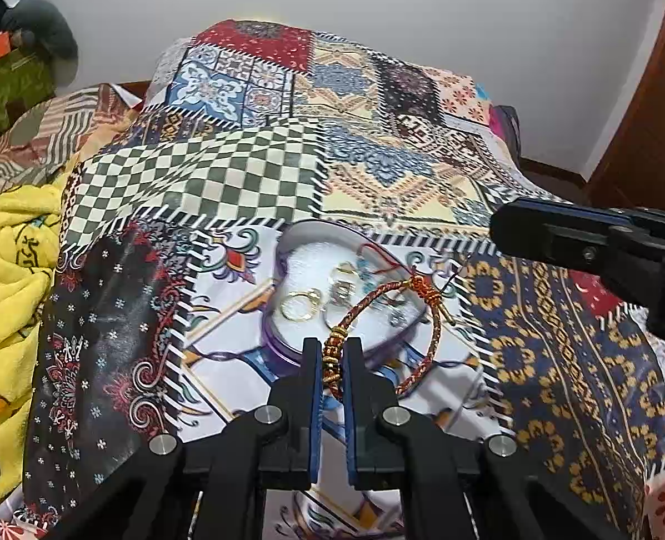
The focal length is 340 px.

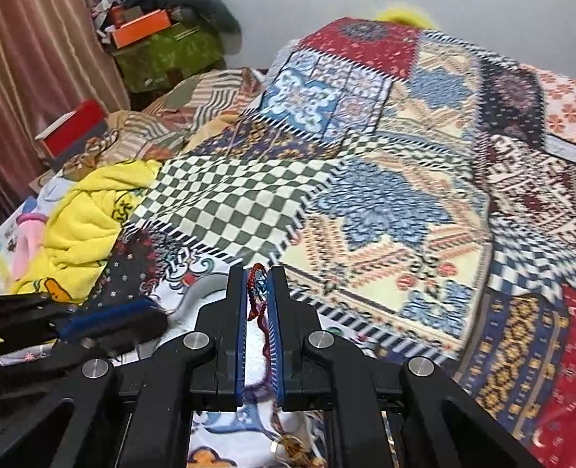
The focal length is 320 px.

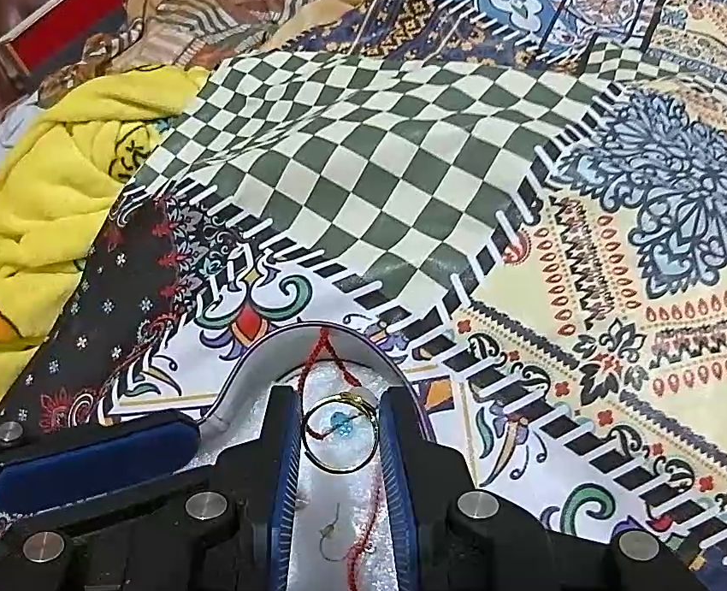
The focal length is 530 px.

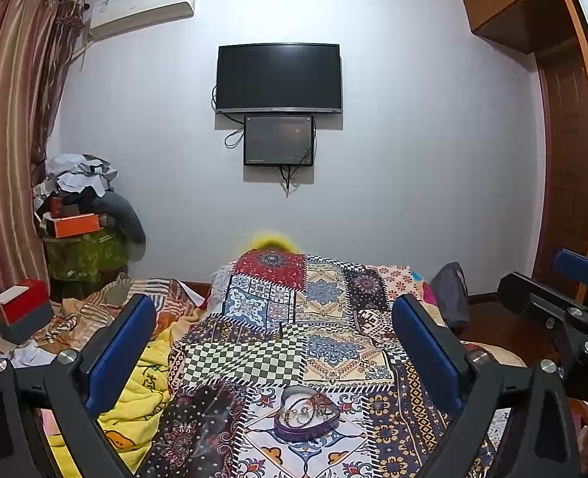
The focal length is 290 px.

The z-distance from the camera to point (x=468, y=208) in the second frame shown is 30.5 centimetres.
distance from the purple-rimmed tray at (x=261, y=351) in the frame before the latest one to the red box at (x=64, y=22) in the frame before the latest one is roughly 110.8 centimetres
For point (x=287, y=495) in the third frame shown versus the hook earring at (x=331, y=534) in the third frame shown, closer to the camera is point (x=287, y=495) in the third frame shown.
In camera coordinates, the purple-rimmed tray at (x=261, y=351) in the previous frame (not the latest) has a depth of 15.8 centimetres.
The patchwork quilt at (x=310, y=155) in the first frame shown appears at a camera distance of 28.6 centimetres.
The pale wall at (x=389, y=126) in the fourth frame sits 156.9 centimetres from the camera.
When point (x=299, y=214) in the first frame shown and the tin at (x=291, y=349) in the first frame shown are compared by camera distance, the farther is point (x=299, y=214) in the first frame shown.
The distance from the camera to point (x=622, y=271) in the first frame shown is 6.5 centimetres.
